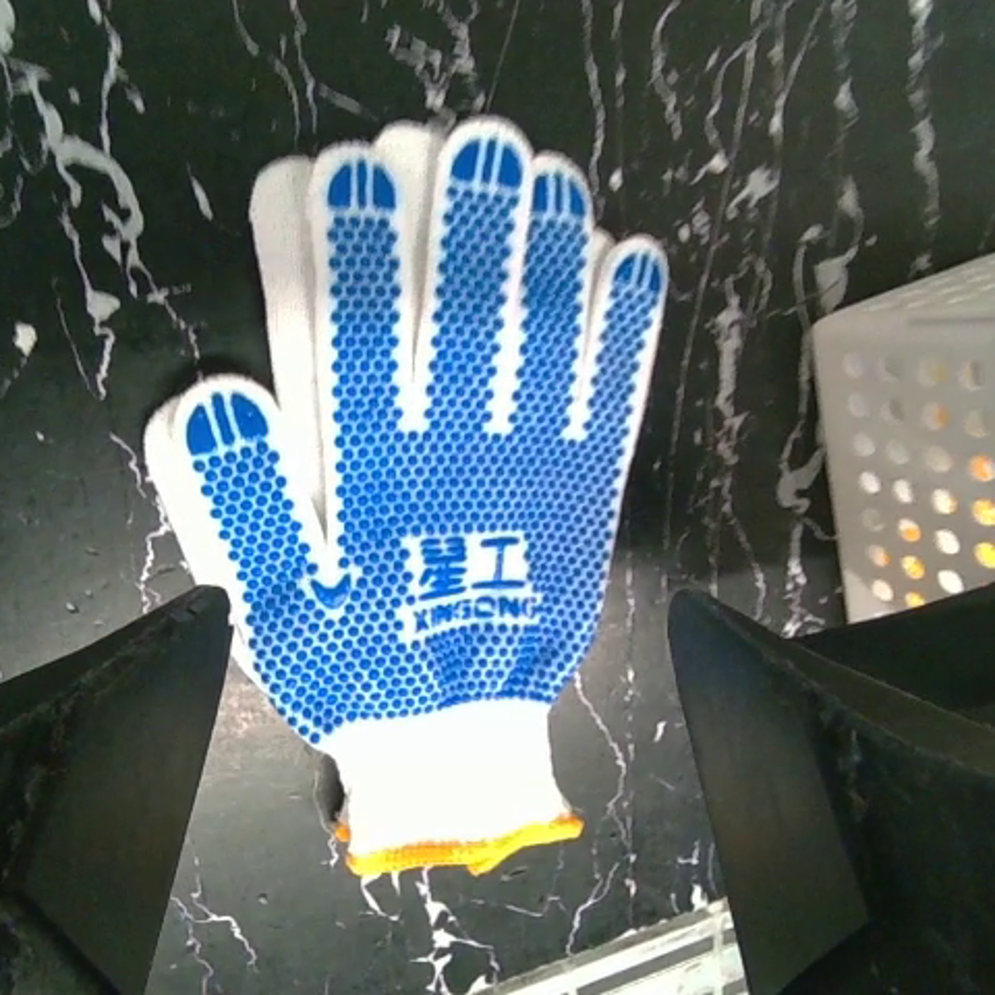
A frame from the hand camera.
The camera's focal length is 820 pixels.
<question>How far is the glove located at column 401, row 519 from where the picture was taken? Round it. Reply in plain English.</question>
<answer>Around 24 cm.</answer>
